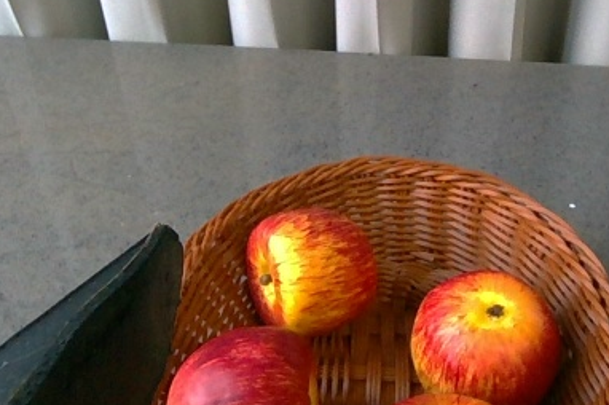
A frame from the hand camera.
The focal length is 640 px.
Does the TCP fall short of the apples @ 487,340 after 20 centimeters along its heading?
Nope.
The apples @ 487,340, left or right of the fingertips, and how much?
The lateral move that lines the hand up with the apples @ 487,340 is 4 centimeters to the right.
